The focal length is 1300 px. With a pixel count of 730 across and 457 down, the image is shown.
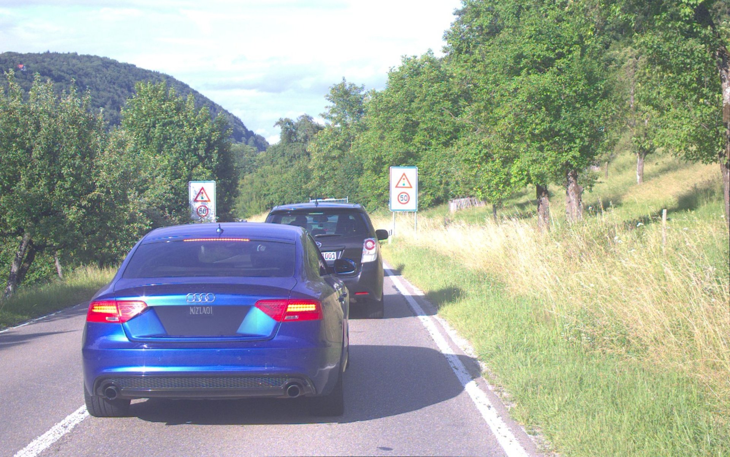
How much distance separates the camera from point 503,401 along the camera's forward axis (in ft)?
34.4

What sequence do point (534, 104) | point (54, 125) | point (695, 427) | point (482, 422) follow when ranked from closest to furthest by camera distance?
point (695, 427)
point (482, 422)
point (534, 104)
point (54, 125)

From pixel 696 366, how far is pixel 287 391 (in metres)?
3.67

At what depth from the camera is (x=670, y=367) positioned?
9.64 m

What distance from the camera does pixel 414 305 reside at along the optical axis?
66.7ft

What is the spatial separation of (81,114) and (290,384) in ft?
97.6

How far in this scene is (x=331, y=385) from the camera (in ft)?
27.9

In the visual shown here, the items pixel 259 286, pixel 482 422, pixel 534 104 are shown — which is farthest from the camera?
pixel 534 104

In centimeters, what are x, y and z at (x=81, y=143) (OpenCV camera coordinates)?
(-795, -225, 3683)

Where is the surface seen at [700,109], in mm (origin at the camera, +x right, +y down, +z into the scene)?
(5145, -1719, 19822)

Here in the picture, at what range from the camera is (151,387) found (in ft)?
27.4

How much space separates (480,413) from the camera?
9653 mm

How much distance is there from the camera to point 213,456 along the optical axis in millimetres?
8077

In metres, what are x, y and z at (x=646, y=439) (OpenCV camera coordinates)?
(1.67, 1.25, 7.64)

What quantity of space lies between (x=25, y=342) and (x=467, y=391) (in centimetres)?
724

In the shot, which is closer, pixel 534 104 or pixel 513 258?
pixel 513 258

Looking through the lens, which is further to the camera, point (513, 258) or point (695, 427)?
point (513, 258)

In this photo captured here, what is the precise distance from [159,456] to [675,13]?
1362 centimetres

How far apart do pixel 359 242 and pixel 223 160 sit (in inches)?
2028

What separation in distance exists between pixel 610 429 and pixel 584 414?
91cm

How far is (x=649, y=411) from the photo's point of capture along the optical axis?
7590 millimetres

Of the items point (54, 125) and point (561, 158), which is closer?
point (561, 158)

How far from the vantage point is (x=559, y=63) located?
32645mm
